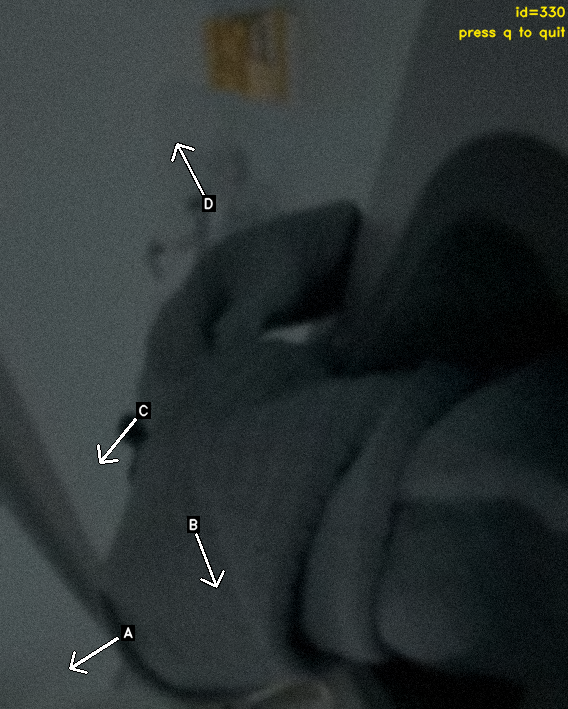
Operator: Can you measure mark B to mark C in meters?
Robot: About 1.332 m
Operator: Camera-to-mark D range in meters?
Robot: About 0.852 m
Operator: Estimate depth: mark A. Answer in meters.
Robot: About 1.852 m
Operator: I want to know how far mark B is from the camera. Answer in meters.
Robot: About 0.056 m
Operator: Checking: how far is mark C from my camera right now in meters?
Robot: About 1.223 m
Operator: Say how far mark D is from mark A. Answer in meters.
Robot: About 2.775 m
